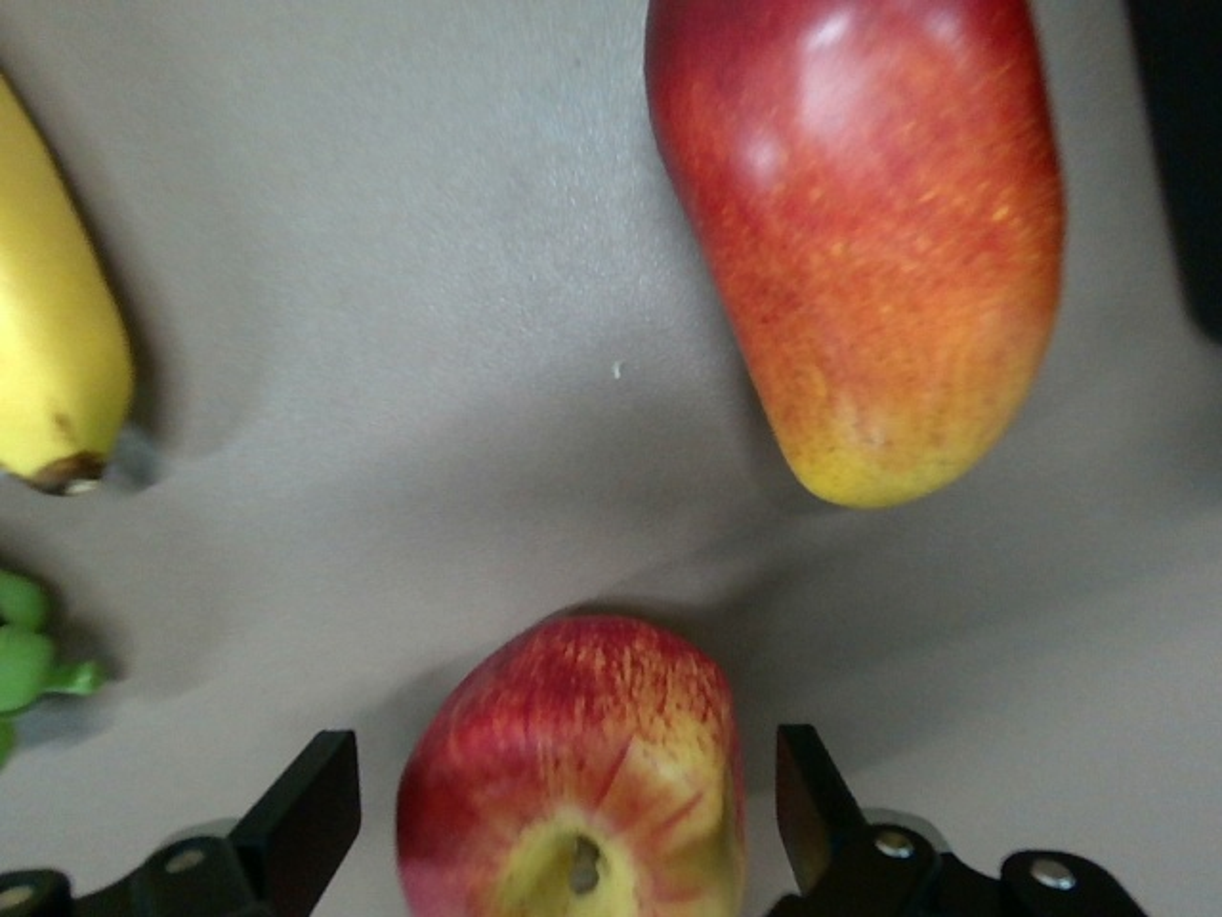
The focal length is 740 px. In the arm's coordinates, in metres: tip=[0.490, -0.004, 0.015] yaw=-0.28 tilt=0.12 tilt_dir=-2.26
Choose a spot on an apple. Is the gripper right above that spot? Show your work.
Apple: pixel (569, 774)
Spot straight below the gripper: (570, 746)
Offset right in the picture ≈ 0.005 m
Offset up in the picture ≈ 0.017 m (measured in the arm's xy plane; from this camera angle, the point appears below the landing spot)
Picture right, in the arm's axes = (cos(yaw), sin(yaw)) = (cos(-0.28), sin(-0.28)) = (0.961, -0.276)
Picture up, in the arm's axes = (-sin(yaw), cos(yaw)) = (0.276, 0.961)
Move = offset right · picture right + offset up · picture up = 0.005 · (0.961, -0.276) + 0.017 · (0.276, 0.961) = (0.009, 0.015) m
Target = tip + move = (0.490, -0.004) + (0.009, 0.015) = (0.499, 0.011) m
Distance to move = √(0.009² + 0.015²) = 0.017 m
Lined up (within 0.02 m)? 0.017 < 0.02, so yes
